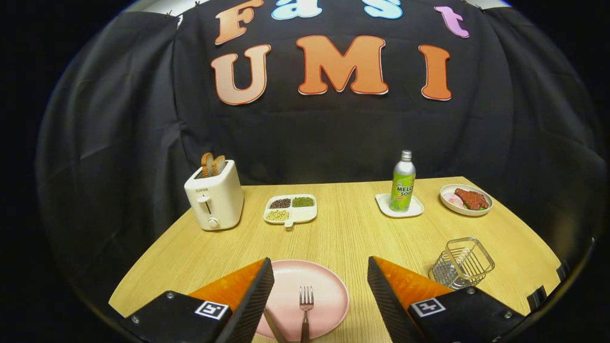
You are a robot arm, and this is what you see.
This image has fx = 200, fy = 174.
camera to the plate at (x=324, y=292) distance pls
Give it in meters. Approximately 0.276 m.
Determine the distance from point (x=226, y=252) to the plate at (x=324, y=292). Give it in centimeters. Estimated: 25.1 cm.
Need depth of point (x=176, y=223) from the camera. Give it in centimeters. Roughly 52.0 cm.
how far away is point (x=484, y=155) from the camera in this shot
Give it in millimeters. The camera is 666 mm from point (x=484, y=155).
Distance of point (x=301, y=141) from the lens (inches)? Maybe 31.6 in.
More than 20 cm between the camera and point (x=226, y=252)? yes
